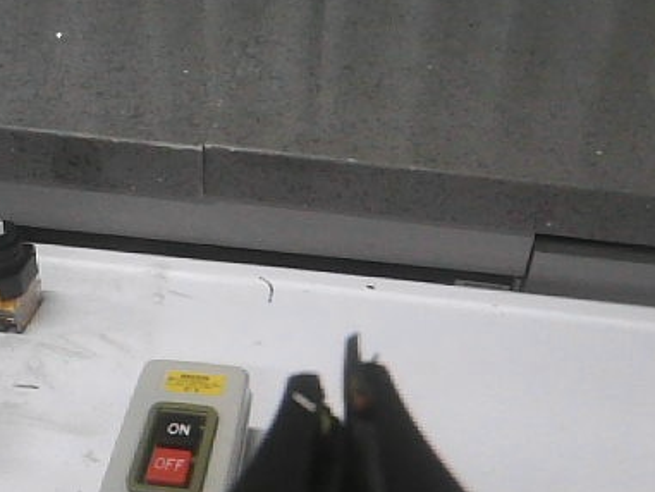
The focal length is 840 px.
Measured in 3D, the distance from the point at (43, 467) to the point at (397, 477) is 40.1 centimeters.
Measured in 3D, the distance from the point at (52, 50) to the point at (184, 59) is 9.9 centimeters.
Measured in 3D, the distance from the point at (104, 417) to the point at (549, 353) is 27.5 centimeters.
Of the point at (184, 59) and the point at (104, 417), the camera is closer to the point at (104, 417).
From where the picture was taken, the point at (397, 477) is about 8.4 centimeters away.
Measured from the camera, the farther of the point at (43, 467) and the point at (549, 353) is the point at (549, 353).
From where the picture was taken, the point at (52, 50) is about 63.4 centimeters away.
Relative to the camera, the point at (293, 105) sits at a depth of 59.1 centimeters.
